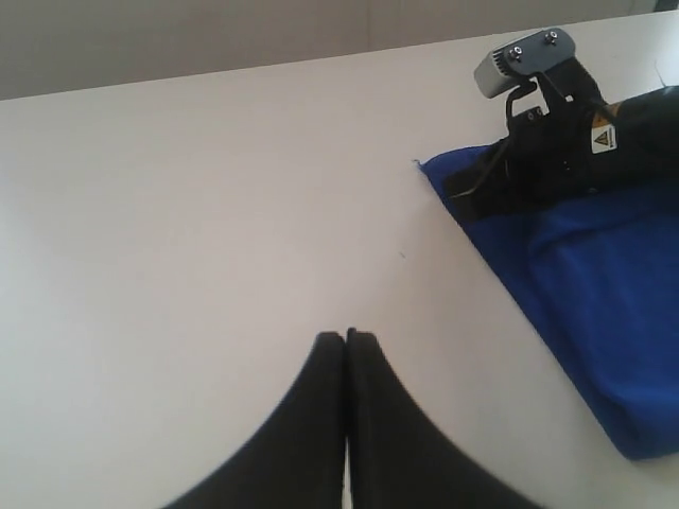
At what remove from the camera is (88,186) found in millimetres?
498

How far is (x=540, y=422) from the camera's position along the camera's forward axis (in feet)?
1.040

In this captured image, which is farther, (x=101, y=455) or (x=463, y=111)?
(x=463, y=111)

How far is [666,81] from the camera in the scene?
59.2cm

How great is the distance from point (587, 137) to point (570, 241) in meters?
0.098

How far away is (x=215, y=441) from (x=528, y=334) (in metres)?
0.217

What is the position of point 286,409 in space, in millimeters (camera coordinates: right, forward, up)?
(-8, 83, -28)

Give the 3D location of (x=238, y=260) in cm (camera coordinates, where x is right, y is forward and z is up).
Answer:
(-8.0, 42.1, -2.4)

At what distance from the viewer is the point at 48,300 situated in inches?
15.66

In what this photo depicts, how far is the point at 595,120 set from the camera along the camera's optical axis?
348 millimetres

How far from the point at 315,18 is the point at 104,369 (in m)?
0.761

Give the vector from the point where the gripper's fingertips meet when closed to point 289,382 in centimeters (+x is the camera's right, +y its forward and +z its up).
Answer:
(-3.3, 22.1, -6.7)

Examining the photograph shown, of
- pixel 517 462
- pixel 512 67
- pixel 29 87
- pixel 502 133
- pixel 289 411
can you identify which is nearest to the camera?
pixel 289 411

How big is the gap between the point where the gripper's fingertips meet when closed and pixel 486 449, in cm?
22.6

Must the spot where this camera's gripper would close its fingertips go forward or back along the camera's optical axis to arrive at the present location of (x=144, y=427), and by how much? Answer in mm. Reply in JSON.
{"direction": "forward", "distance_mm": 203}

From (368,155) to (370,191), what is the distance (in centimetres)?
5.5

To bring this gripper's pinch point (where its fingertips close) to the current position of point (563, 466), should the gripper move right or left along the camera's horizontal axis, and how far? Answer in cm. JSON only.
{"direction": "right", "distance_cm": 12.6}

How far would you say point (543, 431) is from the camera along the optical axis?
0.313 metres

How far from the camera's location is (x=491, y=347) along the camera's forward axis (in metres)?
0.355

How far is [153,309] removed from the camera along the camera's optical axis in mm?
388

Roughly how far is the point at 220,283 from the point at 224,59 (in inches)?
25.43

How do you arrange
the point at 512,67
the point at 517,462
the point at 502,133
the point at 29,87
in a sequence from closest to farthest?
the point at 517,462 < the point at 512,67 < the point at 502,133 < the point at 29,87

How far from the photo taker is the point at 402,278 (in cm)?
40.1

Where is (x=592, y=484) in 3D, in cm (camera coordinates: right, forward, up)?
(14.0, 29.1, -14.0)

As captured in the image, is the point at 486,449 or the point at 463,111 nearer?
the point at 486,449

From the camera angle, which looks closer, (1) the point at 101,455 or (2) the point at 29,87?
(1) the point at 101,455
